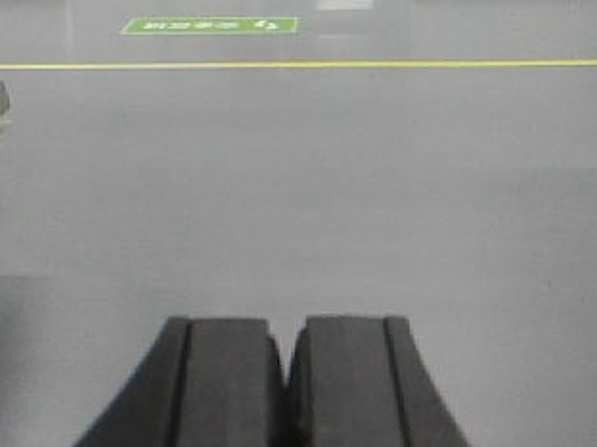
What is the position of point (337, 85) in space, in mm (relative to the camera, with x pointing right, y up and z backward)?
(132, 470, -3180)

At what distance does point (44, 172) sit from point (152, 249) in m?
0.587

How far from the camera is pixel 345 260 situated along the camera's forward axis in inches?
81.82

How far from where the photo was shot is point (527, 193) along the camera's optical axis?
2359mm

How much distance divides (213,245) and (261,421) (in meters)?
2.056

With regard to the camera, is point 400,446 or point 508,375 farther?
point 508,375

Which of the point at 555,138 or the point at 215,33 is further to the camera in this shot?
the point at 215,33

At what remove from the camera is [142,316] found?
1.898 meters

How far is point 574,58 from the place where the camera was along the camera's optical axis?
336.6cm

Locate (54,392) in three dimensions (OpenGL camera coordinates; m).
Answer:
(-0.426, -0.292, -1.686)

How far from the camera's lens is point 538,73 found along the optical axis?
10.551 ft

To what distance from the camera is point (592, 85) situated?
10.133 ft

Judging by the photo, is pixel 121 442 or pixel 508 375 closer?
pixel 121 442

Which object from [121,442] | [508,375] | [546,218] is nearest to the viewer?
[121,442]

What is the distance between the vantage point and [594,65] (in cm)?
328.4

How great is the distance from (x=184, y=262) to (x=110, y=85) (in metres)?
1.374

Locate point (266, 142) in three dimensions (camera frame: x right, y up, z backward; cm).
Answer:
(-9.3, 23.5, -272.9)

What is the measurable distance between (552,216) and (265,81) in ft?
4.358

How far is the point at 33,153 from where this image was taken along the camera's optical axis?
8.836 ft

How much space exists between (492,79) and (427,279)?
4.583 feet

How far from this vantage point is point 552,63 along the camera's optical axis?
330.2 cm

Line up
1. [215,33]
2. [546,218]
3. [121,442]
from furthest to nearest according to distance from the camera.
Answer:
[215,33], [546,218], [121,442]

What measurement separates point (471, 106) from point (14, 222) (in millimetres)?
1442
